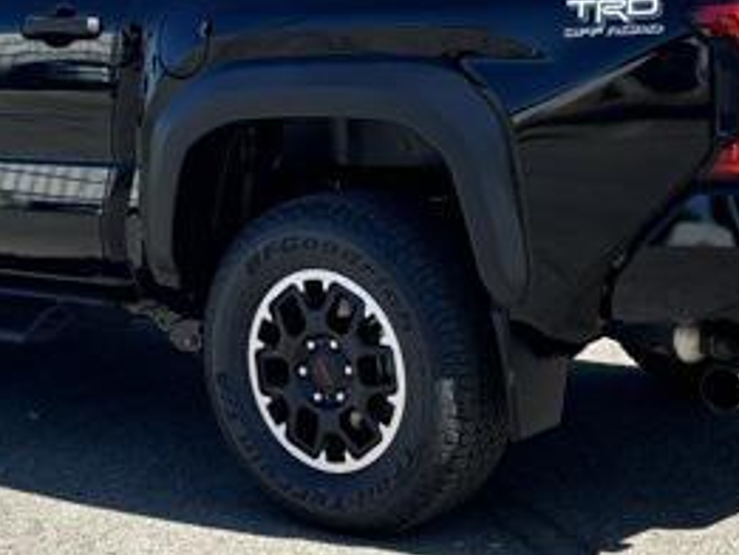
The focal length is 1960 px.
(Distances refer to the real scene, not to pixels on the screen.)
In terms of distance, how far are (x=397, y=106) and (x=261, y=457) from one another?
1.06 m

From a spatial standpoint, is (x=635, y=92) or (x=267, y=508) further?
(x=267, y=508)

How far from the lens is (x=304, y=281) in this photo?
16.5 ft

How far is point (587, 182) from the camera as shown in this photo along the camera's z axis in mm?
4490

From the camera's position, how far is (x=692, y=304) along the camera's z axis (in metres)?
4.45

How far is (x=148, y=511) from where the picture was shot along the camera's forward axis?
5392 mm

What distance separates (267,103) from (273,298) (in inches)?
20.6

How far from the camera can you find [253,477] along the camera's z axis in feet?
17.3

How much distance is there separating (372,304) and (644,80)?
96cm

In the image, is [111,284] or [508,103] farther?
[111,284]

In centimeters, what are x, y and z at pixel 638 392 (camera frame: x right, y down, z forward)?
(89, 38, 655)

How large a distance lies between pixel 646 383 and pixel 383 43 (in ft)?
7.50

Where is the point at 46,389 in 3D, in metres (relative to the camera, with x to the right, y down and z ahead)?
(-1.11, 0.39, 6.75)

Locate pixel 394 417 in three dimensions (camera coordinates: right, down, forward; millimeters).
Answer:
(63, 349, 4925)

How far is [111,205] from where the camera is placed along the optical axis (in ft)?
17.7

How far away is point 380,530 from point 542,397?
57 cm

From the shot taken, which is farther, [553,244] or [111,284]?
[111,284]

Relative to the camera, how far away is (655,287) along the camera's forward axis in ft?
14.7

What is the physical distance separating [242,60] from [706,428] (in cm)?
201

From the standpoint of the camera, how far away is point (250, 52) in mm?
4989

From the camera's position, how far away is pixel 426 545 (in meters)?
5.05
